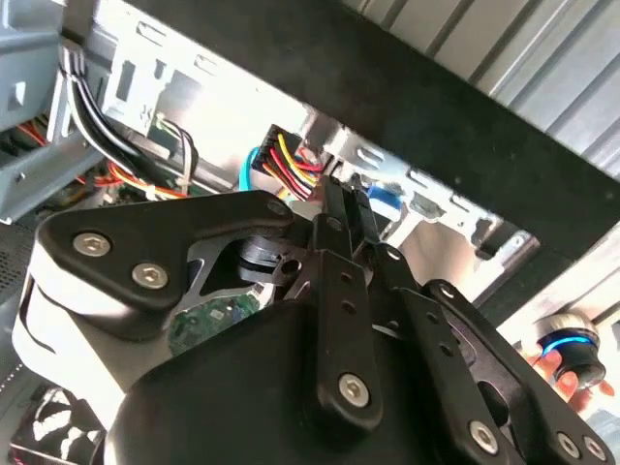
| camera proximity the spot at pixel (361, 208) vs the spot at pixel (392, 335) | the spot at pixel (392, 335) |
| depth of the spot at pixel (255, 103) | 14.5 cm |
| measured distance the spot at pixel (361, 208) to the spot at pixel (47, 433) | 36.7 cm |
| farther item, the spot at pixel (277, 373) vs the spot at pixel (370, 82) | the spot at pixel (370, 82) |
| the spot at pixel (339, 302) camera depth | 8.4 cm |
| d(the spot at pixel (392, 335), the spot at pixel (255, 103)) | 9.9 cm |
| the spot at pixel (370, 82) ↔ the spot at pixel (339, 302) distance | 8.5 cm |
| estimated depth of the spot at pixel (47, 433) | 33.8 cm |
